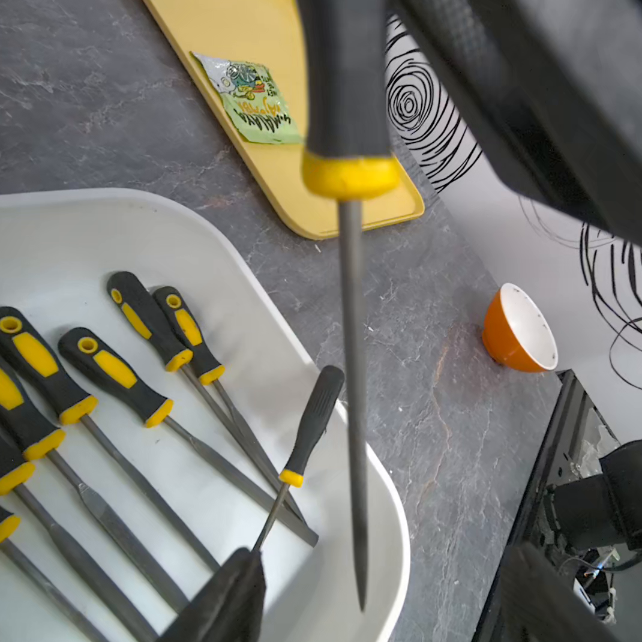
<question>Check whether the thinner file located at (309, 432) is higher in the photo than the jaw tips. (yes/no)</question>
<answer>yes</answer>
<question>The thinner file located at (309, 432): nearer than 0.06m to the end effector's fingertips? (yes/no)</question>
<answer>no</answer>
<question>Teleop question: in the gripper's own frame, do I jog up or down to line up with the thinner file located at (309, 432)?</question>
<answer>down</answer>
